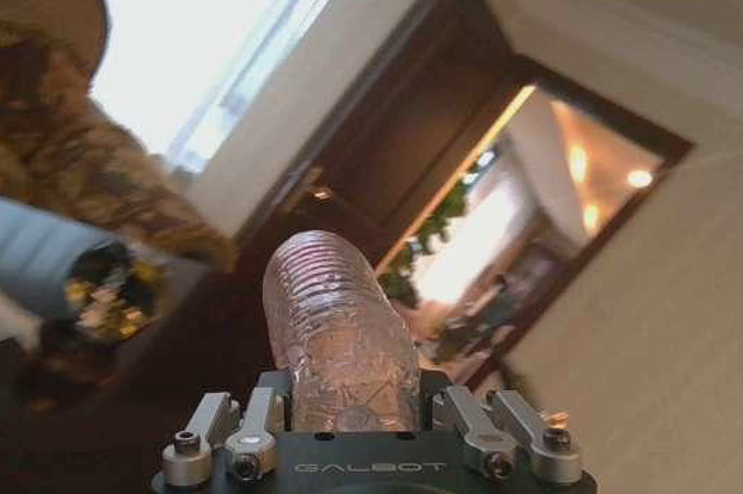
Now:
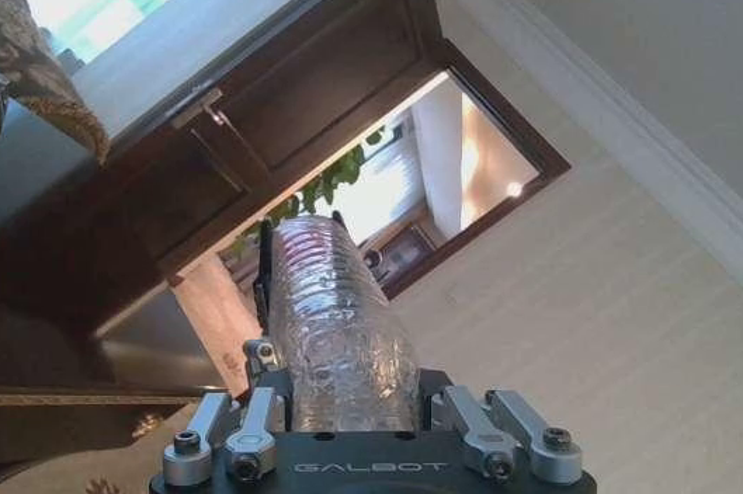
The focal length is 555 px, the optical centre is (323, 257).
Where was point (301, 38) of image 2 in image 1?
[380, 99]
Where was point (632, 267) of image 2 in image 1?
out of view
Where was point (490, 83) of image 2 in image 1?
[581, 83]
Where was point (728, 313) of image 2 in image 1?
out of view
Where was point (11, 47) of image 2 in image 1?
[140, 191]
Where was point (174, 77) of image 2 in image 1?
[274, 167]
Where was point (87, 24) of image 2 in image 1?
[190, 138]
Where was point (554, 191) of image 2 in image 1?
[683, 174]
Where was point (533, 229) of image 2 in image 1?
[670, 220]
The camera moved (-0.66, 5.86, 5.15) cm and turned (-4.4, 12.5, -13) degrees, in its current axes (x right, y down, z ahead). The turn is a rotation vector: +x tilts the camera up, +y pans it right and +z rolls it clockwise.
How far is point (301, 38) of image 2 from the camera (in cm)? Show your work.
In image 1: (380, 99)
Lens distortion: small
Corrected for the turn = (380, 99) rotated by (4.4, -12.5, 13) degrees = (299, 57)
Disparity in y = 57 - 38 = 19 px
Pixels from centre = 57 - 257 = -200 px
Depth = (focal length * move down - pixels from centre * move ahead) / disparity = (555 * 5.86 - (-200) * 5.15) / 19 = (3252.3 - (-1030)) / 19 = 4282.3 / 19 = 225.4 cm
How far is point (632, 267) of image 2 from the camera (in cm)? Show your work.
In image 1: out of view, so can't triangulate
Estimated depth: about 234.2 cm
